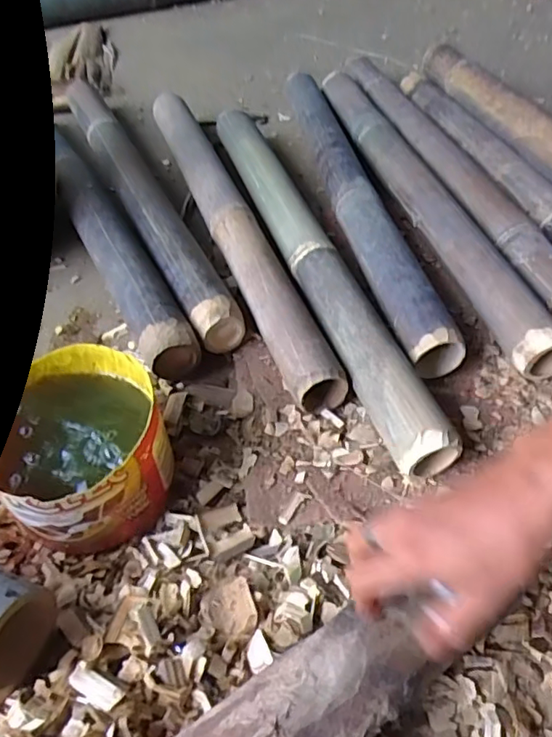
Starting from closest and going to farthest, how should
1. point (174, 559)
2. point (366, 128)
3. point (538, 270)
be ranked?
point (174, 559), point (538, 270), point (366, 128)

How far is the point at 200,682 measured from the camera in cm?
40.1

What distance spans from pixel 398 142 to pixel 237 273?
1.097 ft

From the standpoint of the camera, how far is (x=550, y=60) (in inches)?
43.29

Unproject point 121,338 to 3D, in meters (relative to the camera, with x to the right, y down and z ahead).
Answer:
(-0.173, -0.034, 0.653)

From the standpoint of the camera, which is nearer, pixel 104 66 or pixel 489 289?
pixel 489 289

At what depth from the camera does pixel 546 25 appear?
3.952 ft

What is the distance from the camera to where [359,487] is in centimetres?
51.6

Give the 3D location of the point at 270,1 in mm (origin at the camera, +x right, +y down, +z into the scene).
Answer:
(-13, -864, 1371)

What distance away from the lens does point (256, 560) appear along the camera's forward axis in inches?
18.40

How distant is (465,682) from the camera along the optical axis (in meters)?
0.41

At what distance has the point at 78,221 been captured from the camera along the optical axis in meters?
0.73

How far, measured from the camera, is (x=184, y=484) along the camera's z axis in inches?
20.84

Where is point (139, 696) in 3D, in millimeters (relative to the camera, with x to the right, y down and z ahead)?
(-92, 220, 389)

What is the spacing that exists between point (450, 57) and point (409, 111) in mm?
123

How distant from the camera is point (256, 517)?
19.41 inches

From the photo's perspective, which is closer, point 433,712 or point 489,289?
point 433,712

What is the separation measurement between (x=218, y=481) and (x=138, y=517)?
79mm

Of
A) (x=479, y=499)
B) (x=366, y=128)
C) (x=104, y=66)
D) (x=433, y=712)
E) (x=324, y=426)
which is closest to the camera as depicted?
(x=479, y=499)

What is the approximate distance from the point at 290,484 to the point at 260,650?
142 millimetres

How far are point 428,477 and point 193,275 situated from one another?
320 millimetres

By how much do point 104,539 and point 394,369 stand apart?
0.29 meters

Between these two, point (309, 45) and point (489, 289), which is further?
point (309, 45)
